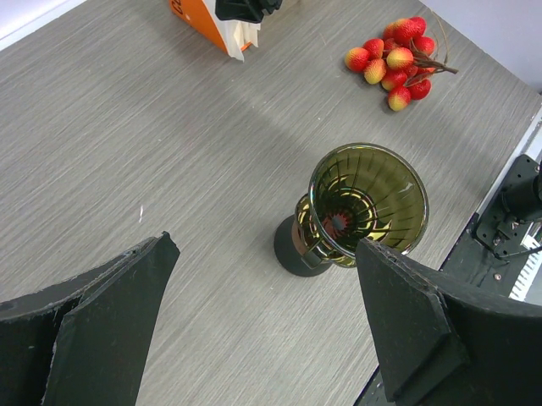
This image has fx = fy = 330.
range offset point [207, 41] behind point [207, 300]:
0.122 m
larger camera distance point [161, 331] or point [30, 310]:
Point [161, 331]
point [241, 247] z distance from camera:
0.455 m
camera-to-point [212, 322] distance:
0.420 m
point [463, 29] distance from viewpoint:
0.676 m
